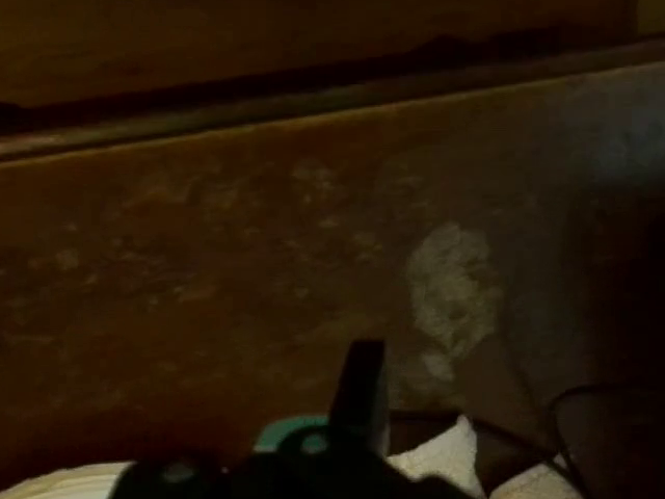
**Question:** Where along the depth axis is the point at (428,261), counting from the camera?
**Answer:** 40.7cm

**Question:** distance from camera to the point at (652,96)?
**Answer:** 38.8cm

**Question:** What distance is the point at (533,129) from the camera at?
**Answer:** 39.0cm

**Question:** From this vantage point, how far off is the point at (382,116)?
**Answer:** 38.5cm

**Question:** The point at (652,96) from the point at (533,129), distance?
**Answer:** 6.7cm

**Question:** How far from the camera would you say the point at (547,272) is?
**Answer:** 41.3cm

